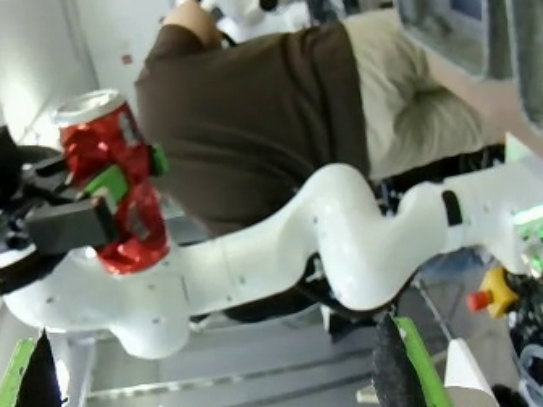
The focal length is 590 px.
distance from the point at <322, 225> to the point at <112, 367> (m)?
3.52 metres.
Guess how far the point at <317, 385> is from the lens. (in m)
3.65 metres.
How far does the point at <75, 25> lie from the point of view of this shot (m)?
5.43 metres.
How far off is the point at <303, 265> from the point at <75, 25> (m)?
5.27 metres.
